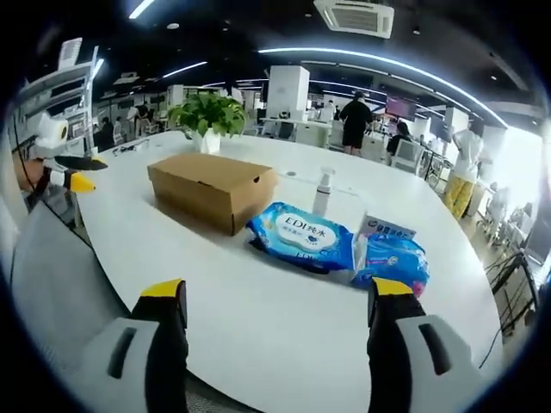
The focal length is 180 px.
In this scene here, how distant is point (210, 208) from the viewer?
32.5 centimetres

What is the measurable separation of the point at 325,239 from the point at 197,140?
751 millimetres

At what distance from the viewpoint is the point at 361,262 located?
0.241 metres

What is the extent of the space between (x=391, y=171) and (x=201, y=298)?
1024mm

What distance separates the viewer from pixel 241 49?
3.310 meters

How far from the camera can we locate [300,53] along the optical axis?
3601 mm

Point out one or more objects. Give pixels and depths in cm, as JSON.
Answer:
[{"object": "white carton", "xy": [386, 230], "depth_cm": 30.0}, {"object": "pump bottle", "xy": [323, 191], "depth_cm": 33.7}, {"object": "smaller blue pack", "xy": [392, 261], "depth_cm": 21.6}, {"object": "shoe box", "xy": [211, 187], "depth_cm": 29.7}, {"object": "blue wipes pack", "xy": [300, 238], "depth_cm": 28.7}]

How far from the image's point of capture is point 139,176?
543 millimetres

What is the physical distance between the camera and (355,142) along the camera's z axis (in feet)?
8.307

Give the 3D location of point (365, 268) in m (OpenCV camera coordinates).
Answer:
(0.131, 0.096, 0.232)

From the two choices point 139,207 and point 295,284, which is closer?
point 295,284

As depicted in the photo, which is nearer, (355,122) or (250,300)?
(250,300)

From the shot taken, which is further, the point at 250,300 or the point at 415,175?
the point at 415,175

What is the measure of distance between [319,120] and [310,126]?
2399 mm

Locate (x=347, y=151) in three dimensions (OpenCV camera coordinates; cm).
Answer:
(113.7, -82.3, 266.9)

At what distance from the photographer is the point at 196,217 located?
0.362 meters

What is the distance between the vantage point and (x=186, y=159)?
1.412 feet

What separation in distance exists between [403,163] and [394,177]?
6.529 feet
